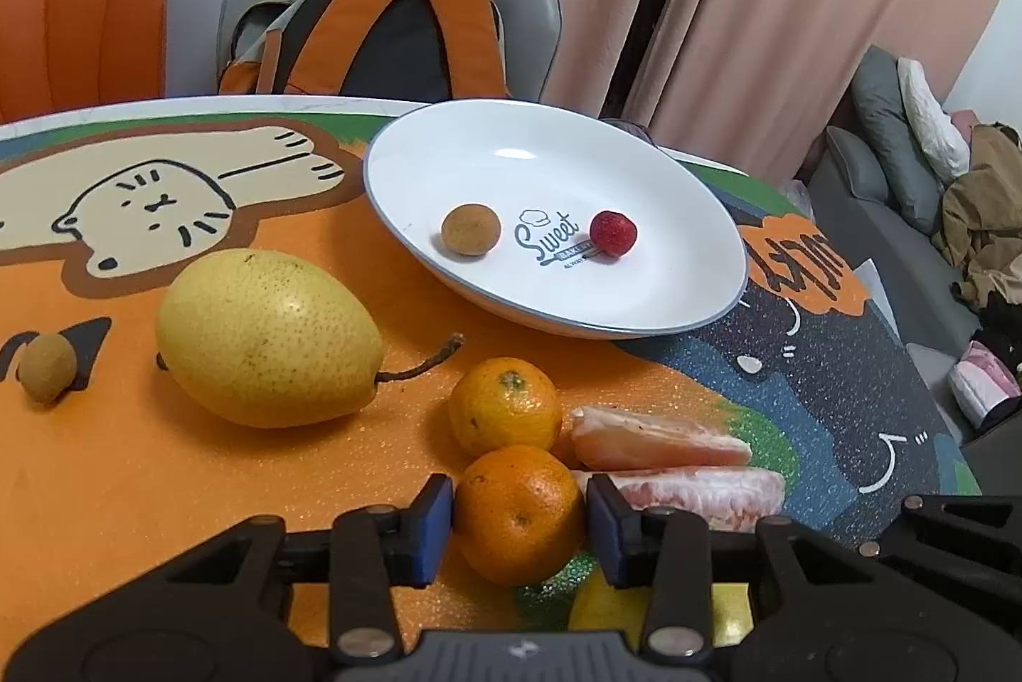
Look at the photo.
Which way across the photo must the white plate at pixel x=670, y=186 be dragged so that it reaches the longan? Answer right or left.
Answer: left
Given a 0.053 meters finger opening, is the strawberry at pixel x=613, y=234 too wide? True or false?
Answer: false
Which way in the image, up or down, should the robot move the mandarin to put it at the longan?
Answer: up
